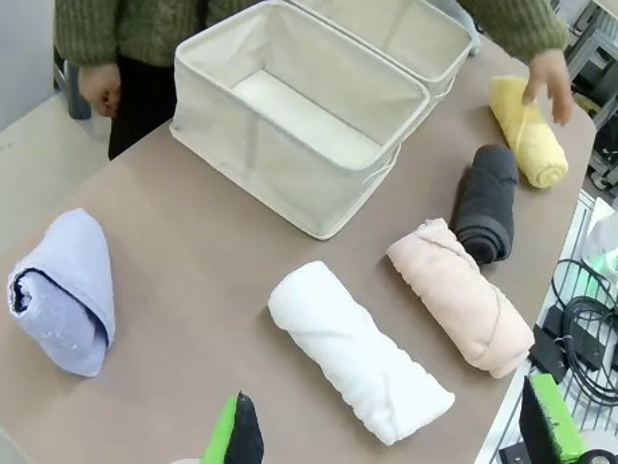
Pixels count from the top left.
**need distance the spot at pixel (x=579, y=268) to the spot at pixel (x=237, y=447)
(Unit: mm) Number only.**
1011

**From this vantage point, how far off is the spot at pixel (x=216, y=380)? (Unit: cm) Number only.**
49.7

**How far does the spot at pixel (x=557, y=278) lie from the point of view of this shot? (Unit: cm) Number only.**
89.3

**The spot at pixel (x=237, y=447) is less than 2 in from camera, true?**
No

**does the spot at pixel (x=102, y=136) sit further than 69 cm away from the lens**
Yes

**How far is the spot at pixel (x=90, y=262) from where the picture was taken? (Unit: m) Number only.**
0.459

